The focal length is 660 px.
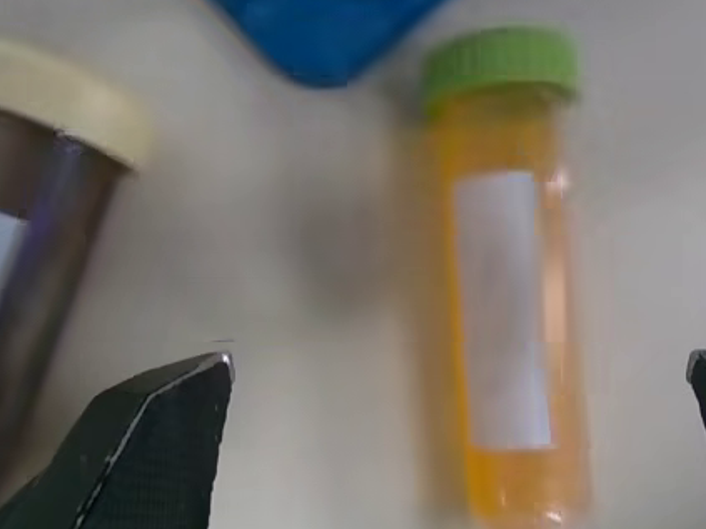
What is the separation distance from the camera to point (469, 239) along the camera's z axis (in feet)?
0.461

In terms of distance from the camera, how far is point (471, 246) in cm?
14.0

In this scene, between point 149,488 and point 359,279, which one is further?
point 359,279

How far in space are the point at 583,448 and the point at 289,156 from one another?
0.101 meters

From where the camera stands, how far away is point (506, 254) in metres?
0.138

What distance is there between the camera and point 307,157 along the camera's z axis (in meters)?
0.162

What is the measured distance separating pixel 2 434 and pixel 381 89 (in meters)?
0.113

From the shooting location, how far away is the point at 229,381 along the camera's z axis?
0.327ft

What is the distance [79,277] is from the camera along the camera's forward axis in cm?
13.7

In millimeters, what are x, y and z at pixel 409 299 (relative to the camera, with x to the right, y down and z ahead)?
(14, 9, 160)

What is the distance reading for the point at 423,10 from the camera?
0.550ft

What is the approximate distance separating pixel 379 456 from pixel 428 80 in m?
0.086

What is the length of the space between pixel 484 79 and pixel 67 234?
9.0cm

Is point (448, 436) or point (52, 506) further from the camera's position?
point (448, 436)

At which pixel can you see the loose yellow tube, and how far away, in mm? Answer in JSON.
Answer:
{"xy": [508, 306], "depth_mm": 137}

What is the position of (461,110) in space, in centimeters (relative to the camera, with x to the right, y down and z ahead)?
(2.4, -3.3, 14.5)

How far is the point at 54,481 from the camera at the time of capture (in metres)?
0.064
